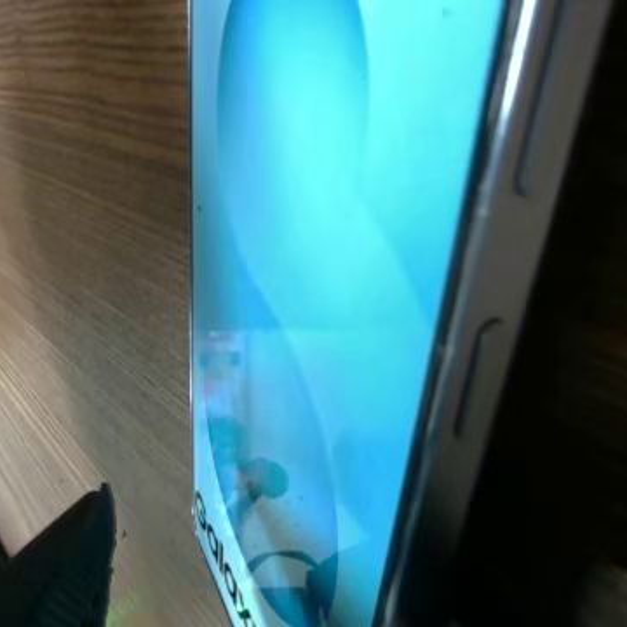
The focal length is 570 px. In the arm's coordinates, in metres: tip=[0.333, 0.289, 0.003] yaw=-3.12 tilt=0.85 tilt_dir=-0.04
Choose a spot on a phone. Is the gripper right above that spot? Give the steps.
Phone: pixel (384, 114)
Where the gripper would land: (256, 509)
Offset right in the image ≈ 0.018 m
Offset up in the image ≈ 0.065 m
Image right, in the arm's axes = (cos(yaw), sin(yaw)) = (cos(-3.12), sin(-3.12)) = (-1.000, -0.022)
Image up, in the arm's axes = (-sin(yaw), cos(yaw)) = (0.022, -1.000)
Move = offset right × image right + offset up × image up = 0.018 × (-1.000, -0.022) + 0.065 × (0.022, -1.000) = (-0.017, -0.065) m
Target = tip + move = (0.333, 0.289) + (-0.017, -0.065) = (0.316, 0.224) m
Distance to move = √((-0.017)² + (-0.065)²) = 0.067 m
Lined up (within 0.02 m)? 0.067 ≥ 0.02, so no
